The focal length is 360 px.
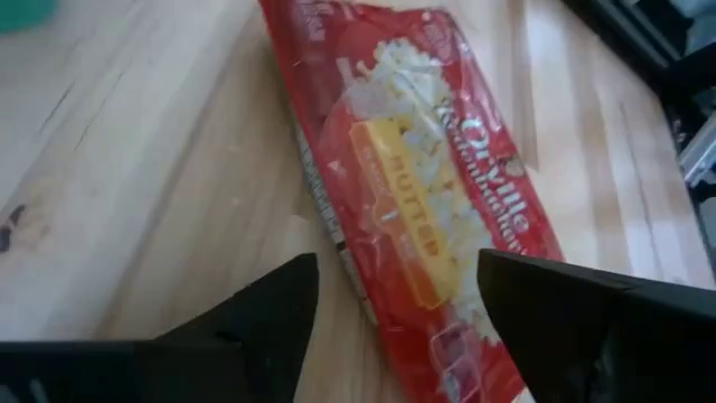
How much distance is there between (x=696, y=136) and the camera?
276 millimetres

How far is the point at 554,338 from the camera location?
68 millimetres

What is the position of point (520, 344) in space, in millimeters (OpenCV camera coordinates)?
(36, 31, 81)

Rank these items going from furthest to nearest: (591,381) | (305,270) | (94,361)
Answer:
(305,270) > (591,381) > (94,361)

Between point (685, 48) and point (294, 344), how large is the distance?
1.320 feet

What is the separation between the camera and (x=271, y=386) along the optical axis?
2.90 inches

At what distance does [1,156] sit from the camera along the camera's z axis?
0.275 feet

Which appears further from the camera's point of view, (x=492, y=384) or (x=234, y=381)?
(x=492, y=384)

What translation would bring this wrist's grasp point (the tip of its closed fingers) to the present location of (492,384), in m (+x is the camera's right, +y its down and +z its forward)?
(0.030, 0.036, 0.001)

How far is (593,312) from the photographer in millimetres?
63

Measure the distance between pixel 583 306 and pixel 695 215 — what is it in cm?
26.4

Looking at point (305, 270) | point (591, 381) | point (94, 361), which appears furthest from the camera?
point (305, 270)

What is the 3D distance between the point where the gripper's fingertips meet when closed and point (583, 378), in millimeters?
57

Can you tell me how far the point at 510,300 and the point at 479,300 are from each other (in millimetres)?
32

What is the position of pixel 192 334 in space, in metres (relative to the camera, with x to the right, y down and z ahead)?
(-0.030, 0.023, 0.063)

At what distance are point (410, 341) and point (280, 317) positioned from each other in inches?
1.79

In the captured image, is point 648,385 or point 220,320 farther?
point 220,320

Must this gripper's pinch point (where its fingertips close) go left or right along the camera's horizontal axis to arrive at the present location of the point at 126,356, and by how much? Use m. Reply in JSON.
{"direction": "left", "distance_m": 0.035}

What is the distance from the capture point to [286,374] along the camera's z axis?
8.2 cm

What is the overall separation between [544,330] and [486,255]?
3.1cm

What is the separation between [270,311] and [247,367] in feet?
0.04

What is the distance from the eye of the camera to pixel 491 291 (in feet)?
0.31

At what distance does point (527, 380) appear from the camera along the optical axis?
79 millimetres

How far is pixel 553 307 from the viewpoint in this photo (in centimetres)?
7.1

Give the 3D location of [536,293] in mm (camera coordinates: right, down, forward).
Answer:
(37, 19, 77)
